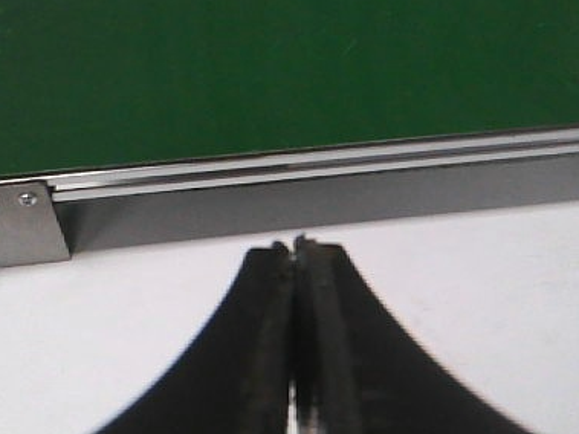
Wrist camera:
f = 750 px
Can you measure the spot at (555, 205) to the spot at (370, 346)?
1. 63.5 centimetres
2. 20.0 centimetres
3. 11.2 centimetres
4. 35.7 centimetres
4
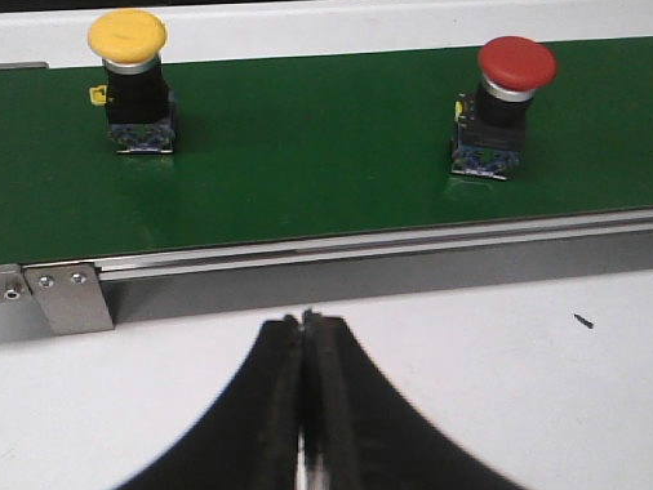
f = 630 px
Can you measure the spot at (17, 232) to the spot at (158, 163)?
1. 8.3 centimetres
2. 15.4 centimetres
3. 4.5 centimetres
1
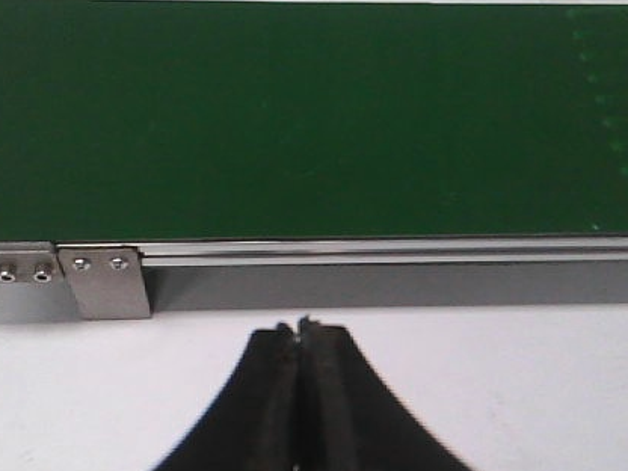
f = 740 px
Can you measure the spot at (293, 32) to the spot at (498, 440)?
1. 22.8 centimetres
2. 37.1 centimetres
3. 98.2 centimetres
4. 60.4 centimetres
1
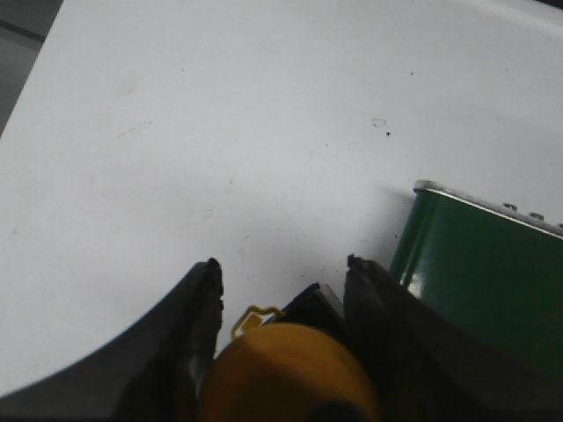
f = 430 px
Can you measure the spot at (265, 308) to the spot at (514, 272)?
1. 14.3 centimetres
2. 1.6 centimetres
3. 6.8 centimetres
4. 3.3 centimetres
1
